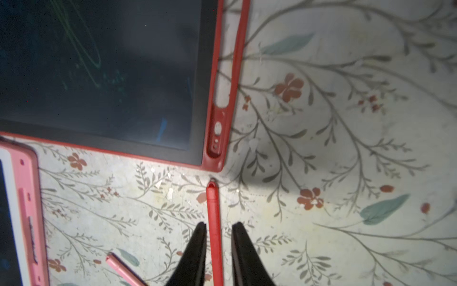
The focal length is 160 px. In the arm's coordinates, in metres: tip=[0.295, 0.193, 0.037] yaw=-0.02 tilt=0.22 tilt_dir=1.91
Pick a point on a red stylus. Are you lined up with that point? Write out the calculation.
Red stylus: pixel (213, 222)
Spot straight below the gripper: (225, 200)
Error right in the picture ≈ -0.010 m
Error up in the picture ≈ -0.018 m
Picture right, in the arm's axes = (cos(yaw), sin(yaw)) = (cos(-0.02), sin(-0.02)) = (1.000, -0.020)
Picture up, in the arm's axes = (-sin(yaw), cos(yaw)) = (0.020, 1.000)
Move = error right * picture right + error up * picture up = -0.010 * (1.000, -0.020) + (-0.018) * (0.020, 1.000) = (-0.010, -0.018) m
Target = tip + move = (0.295, 0.193) + (-0.010, -0.018) = (0.285, 0.175) m
Length of the move = sqrt((-0.010)^2 + (-0.018)^2) = 0.021 m
Lined up (within 0.02 m)? 0.021 >= 0.02, so no
